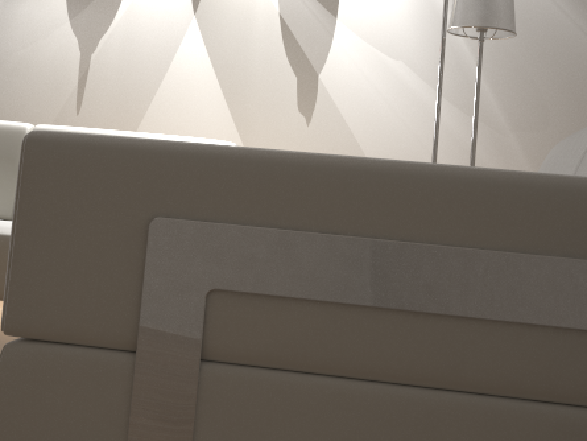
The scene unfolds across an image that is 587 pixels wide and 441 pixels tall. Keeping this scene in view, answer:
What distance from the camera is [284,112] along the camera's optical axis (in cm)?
453

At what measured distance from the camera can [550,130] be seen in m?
3.99

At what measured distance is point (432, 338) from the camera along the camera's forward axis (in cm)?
107

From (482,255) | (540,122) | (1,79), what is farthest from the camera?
(1,79)

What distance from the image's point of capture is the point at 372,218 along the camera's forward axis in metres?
1.08

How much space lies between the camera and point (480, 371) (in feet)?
3.52

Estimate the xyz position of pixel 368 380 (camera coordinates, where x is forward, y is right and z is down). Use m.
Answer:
(1.09, 0.07, 0.14)

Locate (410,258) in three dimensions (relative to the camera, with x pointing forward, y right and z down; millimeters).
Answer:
(1072, 106, 33)

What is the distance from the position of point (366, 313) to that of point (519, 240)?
0.15 metres

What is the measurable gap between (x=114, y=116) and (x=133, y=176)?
3939 millimetres

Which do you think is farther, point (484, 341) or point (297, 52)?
point (297, 52)

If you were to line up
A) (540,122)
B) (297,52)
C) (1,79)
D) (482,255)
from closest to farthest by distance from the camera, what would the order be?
1. (482,255)
2. (540,122)
3. (297,52)
4. (1,79)

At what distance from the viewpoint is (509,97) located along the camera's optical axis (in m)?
4.07

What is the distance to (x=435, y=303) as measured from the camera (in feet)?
3.51

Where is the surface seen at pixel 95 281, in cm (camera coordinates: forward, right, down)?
(111, -19, 6)

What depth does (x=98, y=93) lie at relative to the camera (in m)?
5.02

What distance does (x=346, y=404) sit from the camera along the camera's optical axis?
1082mm

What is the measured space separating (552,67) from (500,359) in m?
3.08

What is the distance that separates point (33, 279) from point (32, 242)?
1.4 inches

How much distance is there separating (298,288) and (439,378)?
15 cm

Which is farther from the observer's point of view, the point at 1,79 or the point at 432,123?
the point at 1,79

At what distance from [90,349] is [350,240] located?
268 millimetres

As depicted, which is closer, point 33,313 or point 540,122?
point 33,313
